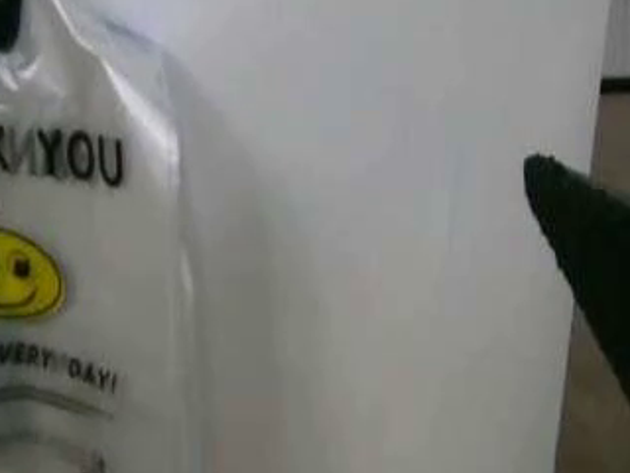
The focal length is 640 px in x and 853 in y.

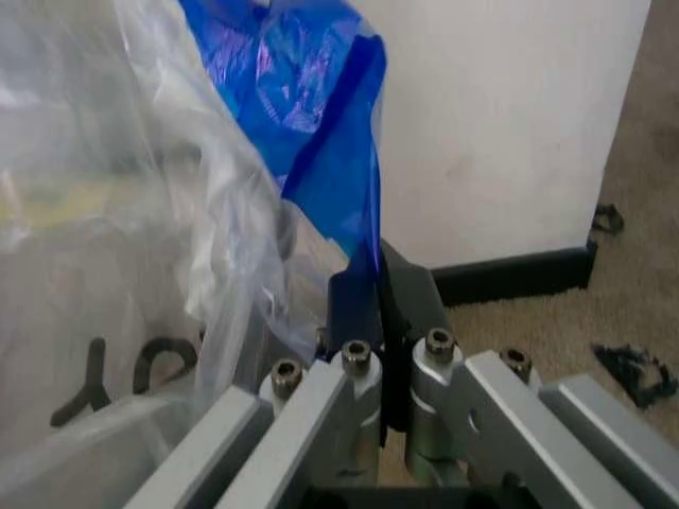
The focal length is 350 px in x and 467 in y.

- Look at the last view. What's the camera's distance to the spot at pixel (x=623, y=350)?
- 40 centimeters.
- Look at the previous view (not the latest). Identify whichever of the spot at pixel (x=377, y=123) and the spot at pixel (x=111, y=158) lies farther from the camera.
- The spot at pixel (x=377, y=123).
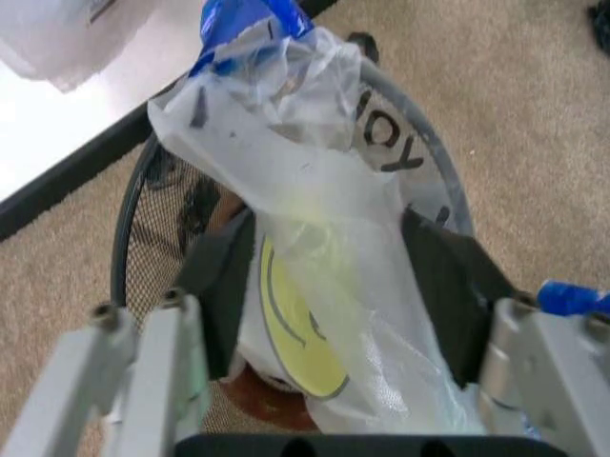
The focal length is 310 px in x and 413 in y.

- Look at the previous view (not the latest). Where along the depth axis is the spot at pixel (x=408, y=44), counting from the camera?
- 34 centimeters.
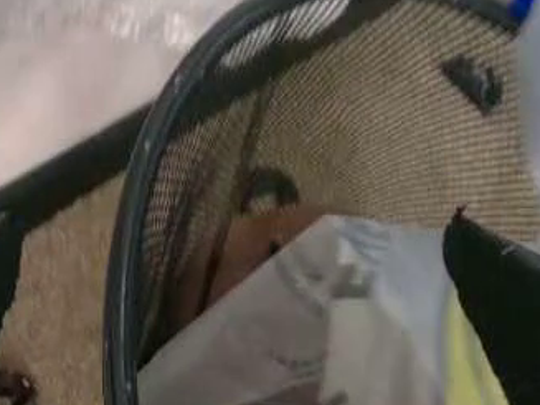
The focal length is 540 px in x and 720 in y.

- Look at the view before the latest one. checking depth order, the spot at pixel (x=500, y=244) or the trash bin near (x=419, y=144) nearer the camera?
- The trash bin near (x=419, y=144).
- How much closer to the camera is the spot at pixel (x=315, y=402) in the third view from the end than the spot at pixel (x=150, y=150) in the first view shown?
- 38 centimeters.
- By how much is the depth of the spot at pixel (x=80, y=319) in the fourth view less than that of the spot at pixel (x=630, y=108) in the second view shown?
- 43 centimeters.
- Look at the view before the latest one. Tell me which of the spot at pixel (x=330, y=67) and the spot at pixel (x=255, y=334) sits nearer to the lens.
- The spot at pixel (x=255, y=334).
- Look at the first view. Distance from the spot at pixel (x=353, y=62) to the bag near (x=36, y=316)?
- 31 centimeters.
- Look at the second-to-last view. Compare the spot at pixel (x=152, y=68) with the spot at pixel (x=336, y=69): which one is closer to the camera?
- The spot at pixel (x=336, y=69).
